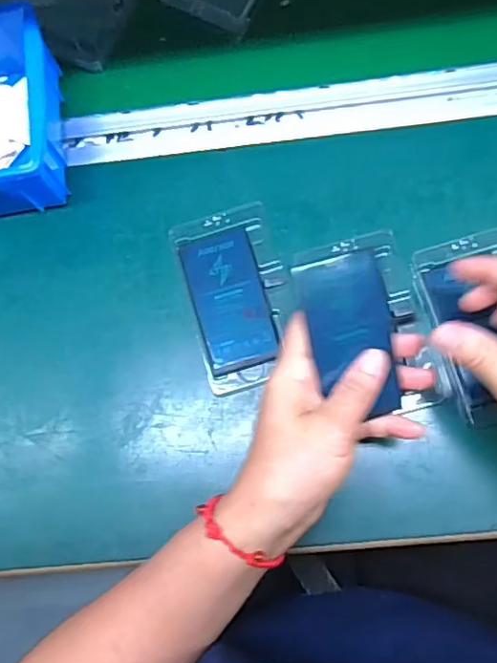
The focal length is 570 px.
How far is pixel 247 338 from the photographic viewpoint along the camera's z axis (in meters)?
0.405

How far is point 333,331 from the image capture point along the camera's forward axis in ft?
1.054

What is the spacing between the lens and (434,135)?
0.441 meters

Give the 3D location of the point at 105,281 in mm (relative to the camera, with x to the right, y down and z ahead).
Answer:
(-108, -37, 437)

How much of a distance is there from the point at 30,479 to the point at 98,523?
0.059 m

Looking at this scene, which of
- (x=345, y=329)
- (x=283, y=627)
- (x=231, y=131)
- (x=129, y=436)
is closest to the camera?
(x=345, y=329)

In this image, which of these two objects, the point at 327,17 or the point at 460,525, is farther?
the point at 327,17

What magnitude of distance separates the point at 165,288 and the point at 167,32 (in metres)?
0.219

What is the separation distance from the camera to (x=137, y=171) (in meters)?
0.454

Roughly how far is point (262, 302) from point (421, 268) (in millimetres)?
114

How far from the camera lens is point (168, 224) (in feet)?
1.413

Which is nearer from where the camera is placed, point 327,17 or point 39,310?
point 39,310

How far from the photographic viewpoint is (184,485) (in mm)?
395

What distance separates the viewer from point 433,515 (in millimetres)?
372

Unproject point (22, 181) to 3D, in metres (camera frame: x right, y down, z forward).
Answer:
(-0.155, -0.103, 0.403)

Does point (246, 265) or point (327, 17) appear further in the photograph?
point (327, 17)

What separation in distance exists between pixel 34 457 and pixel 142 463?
0.078m

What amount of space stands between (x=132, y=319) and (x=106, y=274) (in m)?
0.042

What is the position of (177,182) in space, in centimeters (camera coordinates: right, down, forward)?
(-5.4, -11.2, 44.2)

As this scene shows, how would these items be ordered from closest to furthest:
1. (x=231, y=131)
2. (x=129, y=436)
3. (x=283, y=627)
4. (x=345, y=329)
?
(x=345, y=329)
(x=283, y=627)
(x=129, y=436)
(x=231, y=131)

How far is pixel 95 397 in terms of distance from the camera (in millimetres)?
417

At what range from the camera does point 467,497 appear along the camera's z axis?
372mm
